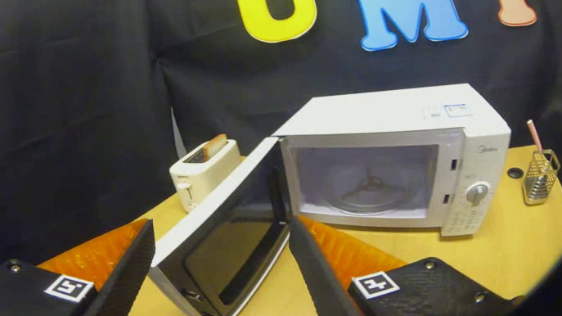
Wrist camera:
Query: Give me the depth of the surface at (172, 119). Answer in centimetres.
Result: 112.9 centimeters.
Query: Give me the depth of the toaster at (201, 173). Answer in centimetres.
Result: 62.0 centimeters.
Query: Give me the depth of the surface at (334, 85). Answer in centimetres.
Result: 83.3 centimeters.
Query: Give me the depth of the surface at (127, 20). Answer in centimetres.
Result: 86.1 centimeters.
